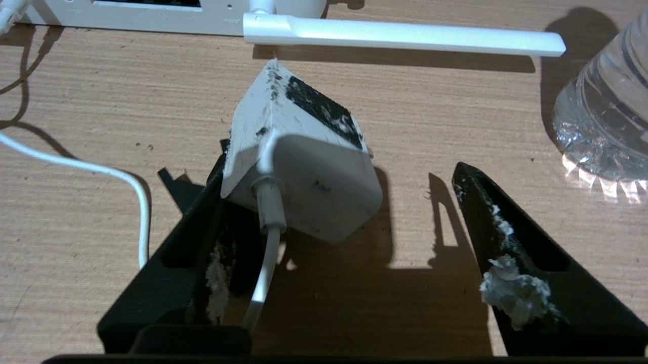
| depth reading for the point at x=27, y=145 | 14 centimeters |
| the point at x=420, y=294 depth value | 13 centimeters |
| sensor-to-point at x=426, y=208 distance | 15 centimeters |
| lens-to-point at x=567, y=312 distance | 7 centimeters |
| the point at x=606, y=224 depth | 15 centimeters |
| the point at x=427, y=265 ↔ the point at x=361, y=108 distance | 8 centimeters |
| the point at x=361, y=108 or the point at x=427, y=265 farther away | the point at x=361, y=108 |
